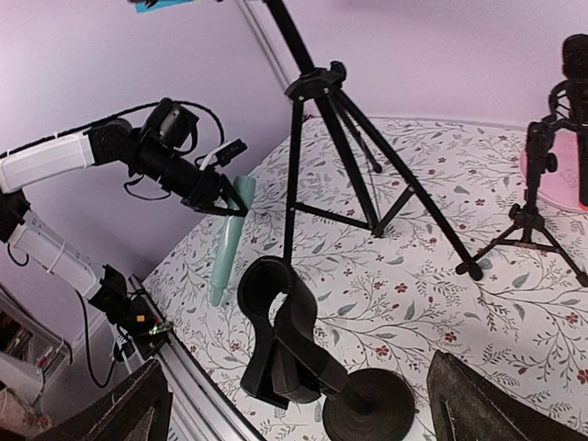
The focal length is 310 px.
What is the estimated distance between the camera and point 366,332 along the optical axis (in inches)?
15.51

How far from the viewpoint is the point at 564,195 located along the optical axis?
367 millimetres

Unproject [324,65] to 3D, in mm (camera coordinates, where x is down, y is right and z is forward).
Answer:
(-426, 81, 798)

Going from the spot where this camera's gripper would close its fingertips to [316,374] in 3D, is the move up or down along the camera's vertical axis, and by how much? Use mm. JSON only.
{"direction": "down", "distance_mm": 26}

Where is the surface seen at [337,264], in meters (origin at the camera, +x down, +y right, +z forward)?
(0.074, 0.068, 0.503)

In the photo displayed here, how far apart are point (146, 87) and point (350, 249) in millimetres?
625

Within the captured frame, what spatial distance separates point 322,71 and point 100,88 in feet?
1.92

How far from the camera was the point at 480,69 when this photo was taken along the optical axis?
0.52 meters

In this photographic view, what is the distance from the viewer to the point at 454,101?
24.26 inches

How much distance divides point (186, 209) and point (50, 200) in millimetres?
379

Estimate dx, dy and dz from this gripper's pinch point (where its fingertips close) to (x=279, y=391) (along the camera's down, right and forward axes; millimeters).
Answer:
(38, -10, 54)

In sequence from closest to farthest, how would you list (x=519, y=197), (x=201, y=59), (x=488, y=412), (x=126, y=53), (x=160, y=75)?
(x=488, y=412) < (x=519, y=197) < (x=126, y=53) < (x=160, y=75) < (x=201, y=59)

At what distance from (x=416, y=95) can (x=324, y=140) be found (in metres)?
0.27

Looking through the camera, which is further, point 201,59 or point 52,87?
point 201,59

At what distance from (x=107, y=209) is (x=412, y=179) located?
2.297 ft

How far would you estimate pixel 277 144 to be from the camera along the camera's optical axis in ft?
3.31

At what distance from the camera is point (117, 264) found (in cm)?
73.5

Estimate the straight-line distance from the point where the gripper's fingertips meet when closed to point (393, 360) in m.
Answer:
0.31

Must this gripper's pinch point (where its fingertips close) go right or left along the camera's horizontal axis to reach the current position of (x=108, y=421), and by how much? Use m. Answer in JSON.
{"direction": "left", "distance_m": 0.049}

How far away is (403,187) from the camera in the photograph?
56.0 centimetres

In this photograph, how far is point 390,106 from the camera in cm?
75.5

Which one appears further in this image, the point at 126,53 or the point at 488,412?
the point at 126,53

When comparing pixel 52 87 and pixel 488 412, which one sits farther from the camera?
pixel 52 87

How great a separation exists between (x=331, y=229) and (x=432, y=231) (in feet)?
0.61

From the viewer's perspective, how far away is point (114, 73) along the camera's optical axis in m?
0.61

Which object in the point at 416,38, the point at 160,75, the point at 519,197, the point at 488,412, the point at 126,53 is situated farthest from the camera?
the point at 160,75

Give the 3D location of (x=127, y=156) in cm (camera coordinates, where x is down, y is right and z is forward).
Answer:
(-9.3, -25.2, 41.6)
